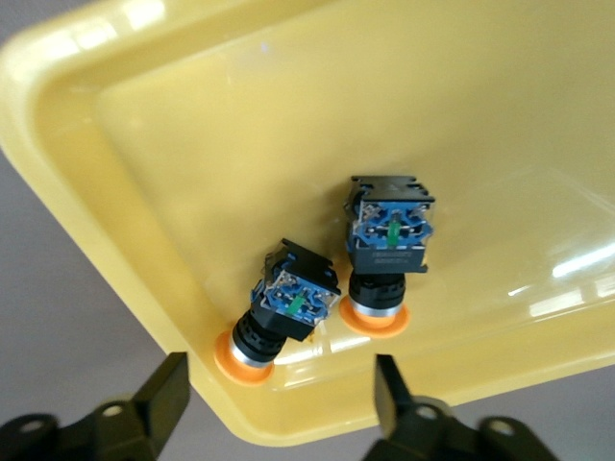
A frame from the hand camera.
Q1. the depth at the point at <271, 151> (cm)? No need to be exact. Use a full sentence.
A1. From where the picture was taken, the point at <271, 151> is about 17 cm away.

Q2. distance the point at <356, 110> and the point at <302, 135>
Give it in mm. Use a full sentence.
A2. distance from the point at <356, 110> to the point at <302, 135> is roughly 27 mm

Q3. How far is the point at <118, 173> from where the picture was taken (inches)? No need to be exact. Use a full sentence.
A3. The point at <118, 173> lies at roughly 7 in from the camera.

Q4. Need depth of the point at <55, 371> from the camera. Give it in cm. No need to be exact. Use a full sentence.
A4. From the viewpoint of this photo, the point at <55, 371> is 24 cm away.

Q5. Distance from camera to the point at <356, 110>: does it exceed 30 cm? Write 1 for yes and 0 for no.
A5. 0

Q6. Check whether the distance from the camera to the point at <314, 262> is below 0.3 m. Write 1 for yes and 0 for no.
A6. 1

